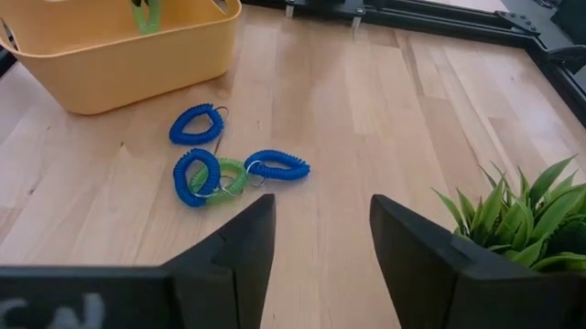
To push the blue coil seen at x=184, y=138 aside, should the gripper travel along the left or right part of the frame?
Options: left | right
left
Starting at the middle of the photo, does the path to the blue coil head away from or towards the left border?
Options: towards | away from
towards
